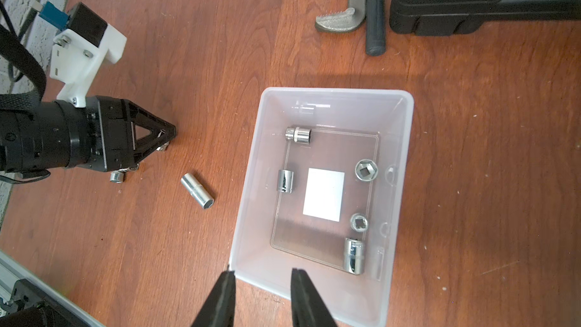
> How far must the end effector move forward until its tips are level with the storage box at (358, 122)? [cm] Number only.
13
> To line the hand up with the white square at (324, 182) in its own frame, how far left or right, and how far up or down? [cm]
6 right / 3 down
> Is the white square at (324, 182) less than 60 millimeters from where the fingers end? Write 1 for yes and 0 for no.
0
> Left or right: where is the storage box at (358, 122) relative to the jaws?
right
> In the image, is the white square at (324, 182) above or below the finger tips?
above
